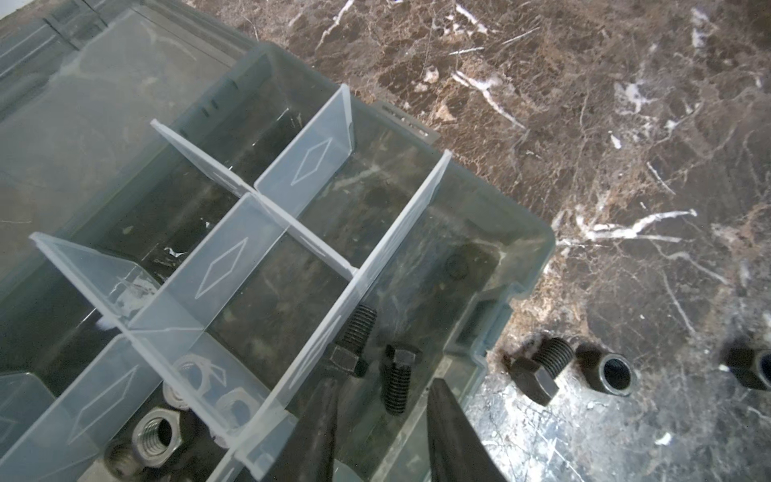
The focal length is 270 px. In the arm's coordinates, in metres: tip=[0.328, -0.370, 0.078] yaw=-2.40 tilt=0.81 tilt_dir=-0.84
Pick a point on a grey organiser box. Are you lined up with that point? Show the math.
Grey organiser box: at (532, 246)
Going straight down, the gripper lands at: (381, 373)
Gap right in the image ≈ 0.078 m
Gap up in the image ≈ 0.059 m
Image right, in the arm's axes = (cos(yaw), sin(yaw)) = (cos(-2.40), sin(-2.40)) = (-0.737, -0.675)
Image up, in the arm's axes = (-sin(yaw), cos(yaw)) = (0.675, -0.737)
Move = gap right · image right + gap up · image up = 0.078 · (-0.737, -0.675) + 0.059 · (0.675, -0.737) = (-0.018, -0.096) m
Target = tip + move = (0.328, -0.370) + (-0.018, -0.096) = (0.310, -0.466) m
Distance to move = √((-0.018)² + (-0.096)²) = 0.098 m
Lined up (within 0.02 m)? 0.098 ≥ 0.02, so no
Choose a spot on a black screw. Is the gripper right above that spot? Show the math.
Black screw: at (398, 385)
Going straight down, the gripper lands at: (381, 373)
Gap right in the image ≈ 0.009 m
Gap up in the image ≈ -0.004 m
Image right, in the arm's axes = (cos(yaw), sin(yaw)) = (cos(-2.40), sin(-2.40)) = (-0.737, -0.675)
Image up, in the arm's axes = (-sin(yaw), cos(yaw)) = (0.675, -0.737)
Move = gap right · image right + gap up · image up = 0.009 · (-0.737, -0.675) + (-0.004) · (0.675, -0.737) = (-0.009, -0.003) m
Target = tip + move = (0.328, -0.370) + (-0.009, -0.003) = (0.319, -0.373) m
Distance to move = √((-0.009)² + (-0.003)²) = 0.009 m
Lined up (within 0.02 m)? 0.009 < 0.02, so yes
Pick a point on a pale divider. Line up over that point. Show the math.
Pale divider: at (400, 225)
Going straight down, the gripper lands at: (381, 373)
Gap right in the image ≈ 0.009 m
Gap up in the image ≈ 0.065 m
Image right, in the arm's axes = (cos(yaw), sin(yaw)) = (cos(-2.40), sin(-2.40)) = (-0.737, -0.675)
Image up, in the arm's axes = (-sin(yaw), cos(yaw)) = (0.675, -0.737)
Move = gap right · image right + gap up · image up = 0.009 · (-0.737, -0.675) + 0.065 · (0.675, -0.737) = (0.037, -0.054) m
Target = tip + move = (0.328, -0.370) + (0.037, -0.054) = (0.365, -0.424) m
Distance to move = √(0.037² + (-0.054)²) = 0.065 m
Lined up before the move (within 0.02 m)? 0.065 ≥ 0.02, so no
